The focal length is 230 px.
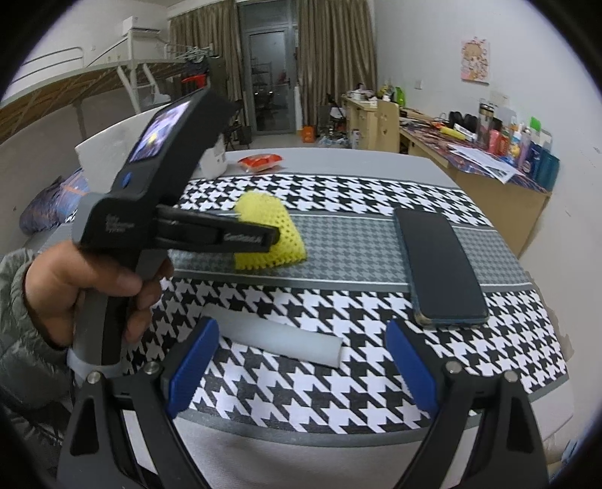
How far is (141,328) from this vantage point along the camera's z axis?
0.125 meters

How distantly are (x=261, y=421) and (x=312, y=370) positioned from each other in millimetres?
50

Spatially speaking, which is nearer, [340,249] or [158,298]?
[158,298]

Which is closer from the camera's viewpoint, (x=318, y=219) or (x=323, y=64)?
(x=318, y=219)

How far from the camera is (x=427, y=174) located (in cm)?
38.8

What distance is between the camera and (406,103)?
1829 millimetres

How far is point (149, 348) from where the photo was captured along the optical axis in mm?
149

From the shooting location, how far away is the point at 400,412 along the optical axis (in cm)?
11.4

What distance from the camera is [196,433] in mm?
105

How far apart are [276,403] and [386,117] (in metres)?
1.153

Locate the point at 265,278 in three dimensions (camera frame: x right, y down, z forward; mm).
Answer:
(-33, 20, 205)

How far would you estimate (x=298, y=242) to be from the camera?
0.217 m

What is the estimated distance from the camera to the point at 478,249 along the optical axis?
22.5 centimetres

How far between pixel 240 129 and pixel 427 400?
3562 mm

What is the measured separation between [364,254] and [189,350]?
185mm

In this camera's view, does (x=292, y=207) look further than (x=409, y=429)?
Yes

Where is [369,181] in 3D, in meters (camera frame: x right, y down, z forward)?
(0.111, -0.122, 0.353)
